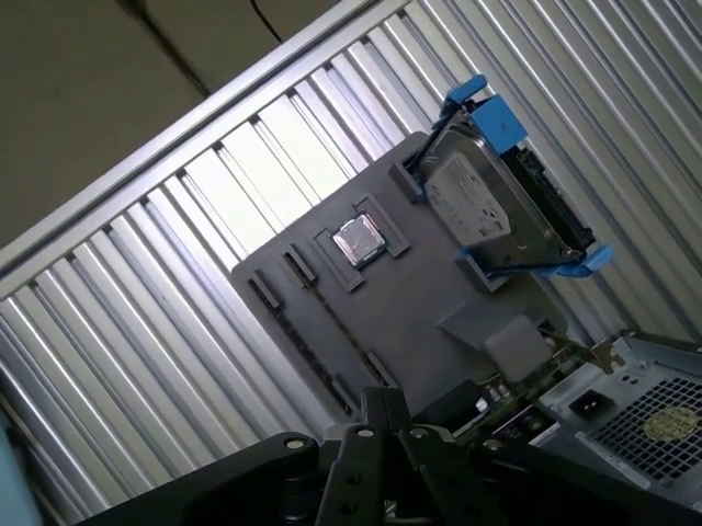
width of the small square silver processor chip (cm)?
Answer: 3.4 cm
